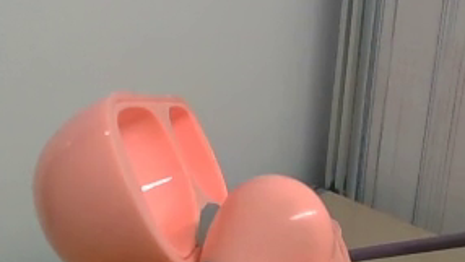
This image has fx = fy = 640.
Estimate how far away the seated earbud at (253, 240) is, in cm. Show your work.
Actual size ≈ 1.5 cm
Endpoints: (205, 240), (334, 240)
Size in the image = 334 − 205 = 129 px
Depth = focal length × actual size / size in the image = 640 × 1.5 / 129 = 7.4 cm
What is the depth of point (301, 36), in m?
0.982
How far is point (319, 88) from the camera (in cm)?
105.0
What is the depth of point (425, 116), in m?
0.919
